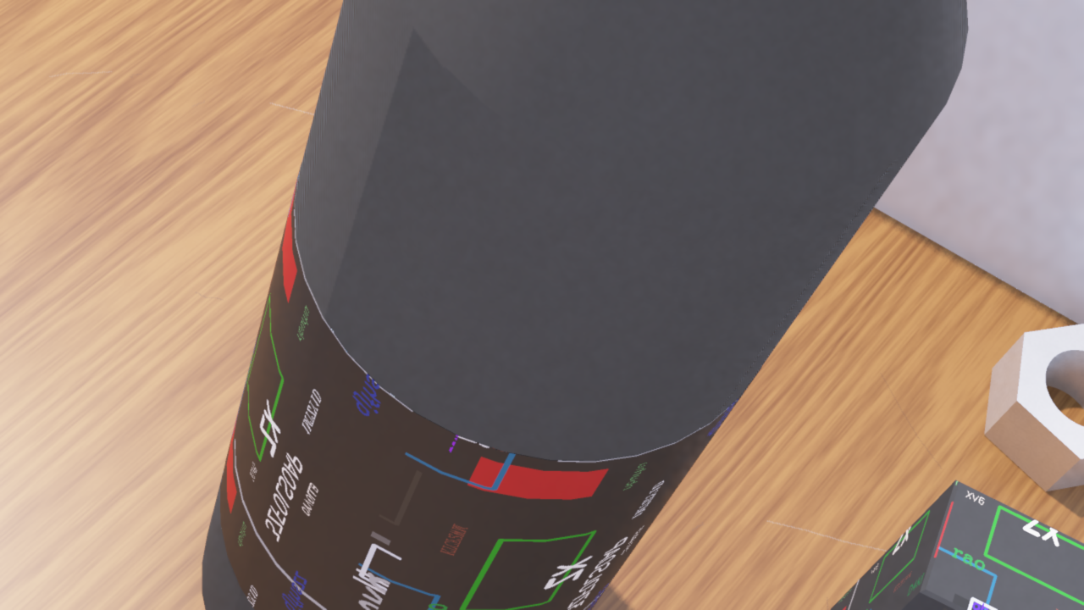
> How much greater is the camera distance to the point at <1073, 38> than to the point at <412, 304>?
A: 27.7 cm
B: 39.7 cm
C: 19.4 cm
C
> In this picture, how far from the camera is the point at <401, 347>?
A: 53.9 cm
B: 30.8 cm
B
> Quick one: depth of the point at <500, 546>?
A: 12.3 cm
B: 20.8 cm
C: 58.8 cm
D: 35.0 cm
D
